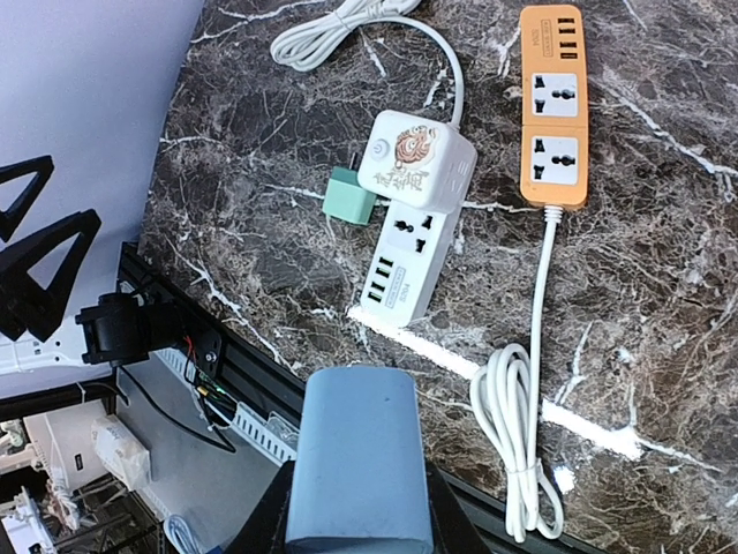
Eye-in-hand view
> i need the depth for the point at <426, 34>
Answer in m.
0.315 meters from the camera.
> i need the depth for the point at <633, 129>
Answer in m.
0.236 meters from the camera.
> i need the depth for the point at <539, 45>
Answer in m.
0.239 meters from the camera.
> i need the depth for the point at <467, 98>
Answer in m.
0.303 meters from the camera.
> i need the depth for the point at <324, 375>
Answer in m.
0.089 meters from the camera.
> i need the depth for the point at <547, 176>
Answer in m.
0.249 meters from the camera.
